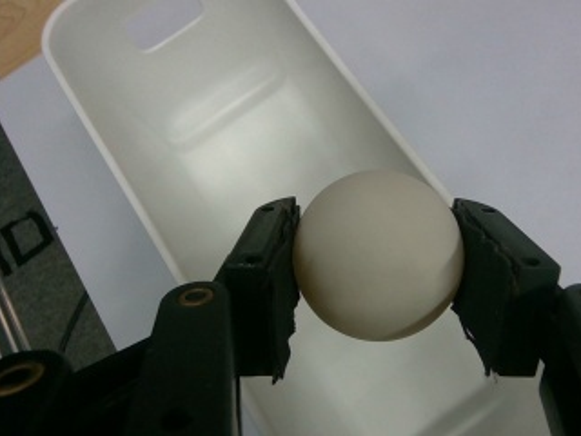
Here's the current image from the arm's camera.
> Would you mind estimating how wide the white ball is?
3.8 centimeters
